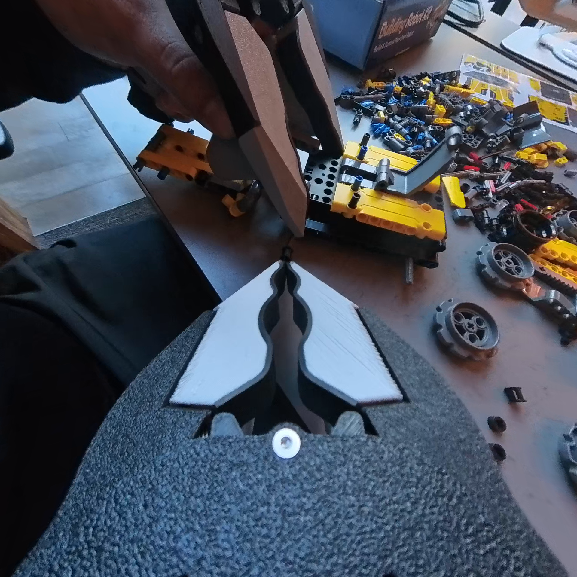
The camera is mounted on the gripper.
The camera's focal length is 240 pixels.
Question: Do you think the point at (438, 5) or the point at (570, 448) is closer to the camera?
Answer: point at (570, 448)

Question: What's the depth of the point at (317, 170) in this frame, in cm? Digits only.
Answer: 17.3

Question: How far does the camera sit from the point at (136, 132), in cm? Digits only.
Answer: 20.8

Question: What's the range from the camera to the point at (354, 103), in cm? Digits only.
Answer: 26.2

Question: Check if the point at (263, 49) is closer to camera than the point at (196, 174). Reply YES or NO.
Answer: YES.

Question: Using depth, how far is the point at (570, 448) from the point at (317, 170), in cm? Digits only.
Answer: 21.6

